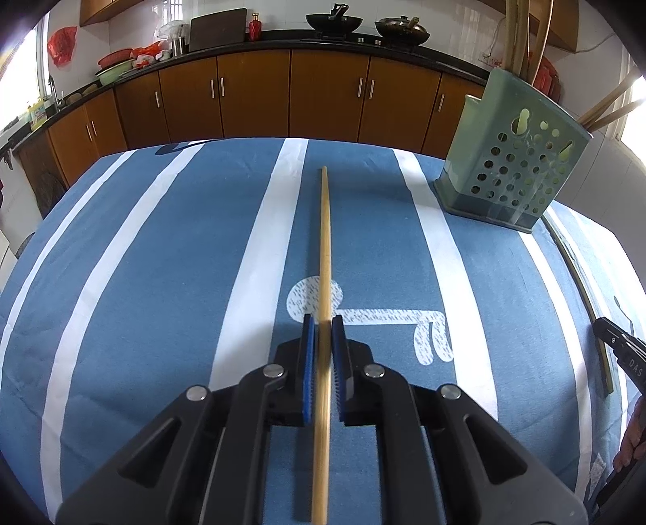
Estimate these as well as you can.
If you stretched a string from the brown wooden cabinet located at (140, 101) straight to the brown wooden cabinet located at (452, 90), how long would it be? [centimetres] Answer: 174.3 centimeters
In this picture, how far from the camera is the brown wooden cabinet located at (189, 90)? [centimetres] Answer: 93.7 centimeters
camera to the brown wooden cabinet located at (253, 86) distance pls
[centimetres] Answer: 97.2 centimeters
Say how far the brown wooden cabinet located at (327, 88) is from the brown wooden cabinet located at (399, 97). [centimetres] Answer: 36.5 centimeters
